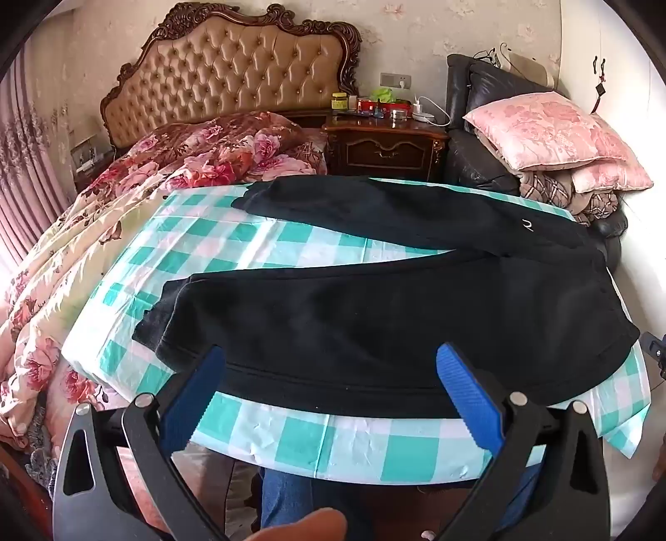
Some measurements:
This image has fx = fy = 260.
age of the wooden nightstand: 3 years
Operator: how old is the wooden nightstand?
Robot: the wooden nightstand is 3 years old.
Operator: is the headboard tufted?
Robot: yes, it is
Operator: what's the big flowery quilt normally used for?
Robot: keeping warm in bed
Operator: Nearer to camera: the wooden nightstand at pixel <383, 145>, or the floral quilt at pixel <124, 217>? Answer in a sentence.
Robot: In the comparison between the wooden nightstand at pixel <383, 145> and the floral quilt at pixel <124, 217>, the closer to the camera is the floral quilt.
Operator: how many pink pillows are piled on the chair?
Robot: two
